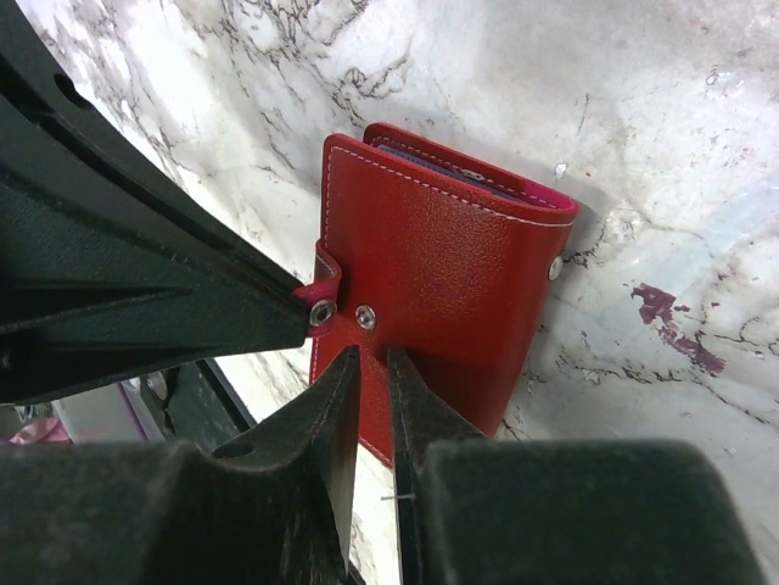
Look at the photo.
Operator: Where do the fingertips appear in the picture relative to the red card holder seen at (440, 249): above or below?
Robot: The fingertips appear below the red card holder seen at (440, 249) in the picture.
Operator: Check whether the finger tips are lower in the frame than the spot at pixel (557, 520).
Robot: No.
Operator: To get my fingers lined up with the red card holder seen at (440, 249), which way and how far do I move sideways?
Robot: Maybe 18 mm right.
